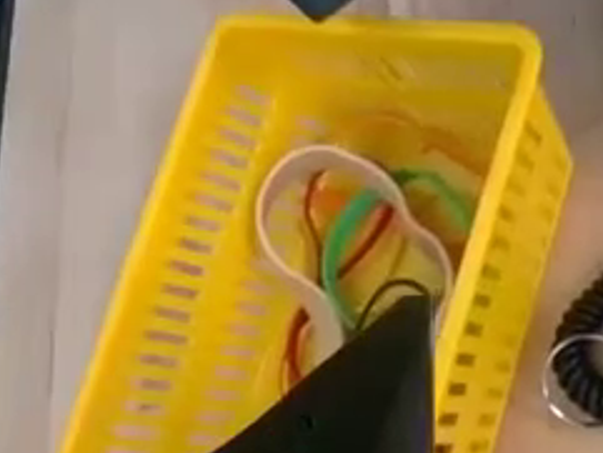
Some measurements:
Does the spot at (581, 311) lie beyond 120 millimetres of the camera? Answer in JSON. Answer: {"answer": true}
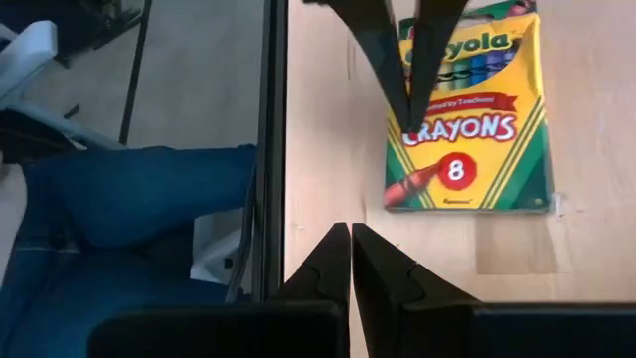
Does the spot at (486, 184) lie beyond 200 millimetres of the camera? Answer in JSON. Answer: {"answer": false}
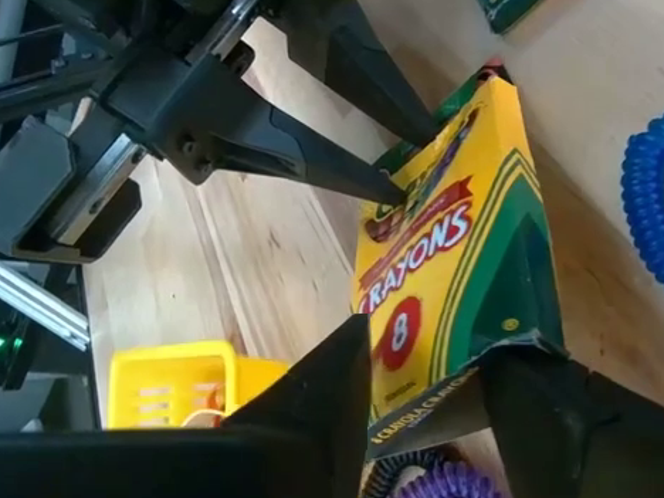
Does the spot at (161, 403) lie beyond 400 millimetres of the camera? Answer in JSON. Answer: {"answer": false}
